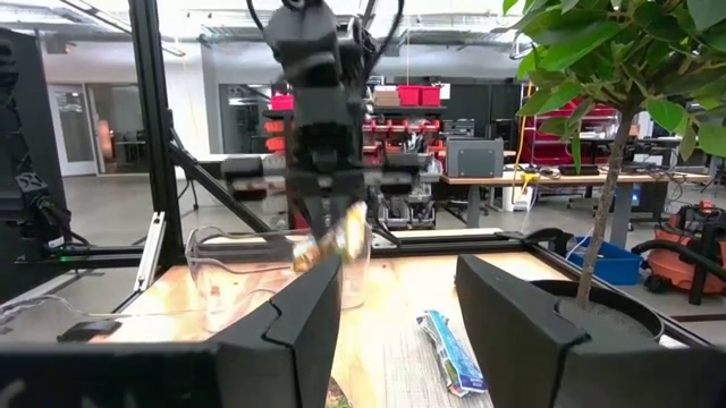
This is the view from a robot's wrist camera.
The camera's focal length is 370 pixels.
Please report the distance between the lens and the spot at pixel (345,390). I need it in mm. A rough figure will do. 373 millimetres
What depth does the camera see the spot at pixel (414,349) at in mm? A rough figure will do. 450 millimetres
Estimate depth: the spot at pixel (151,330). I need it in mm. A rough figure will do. 474 millimetres
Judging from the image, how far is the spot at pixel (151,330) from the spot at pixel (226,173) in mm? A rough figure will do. 283 millimetres
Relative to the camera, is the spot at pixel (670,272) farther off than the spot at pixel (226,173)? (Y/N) Y
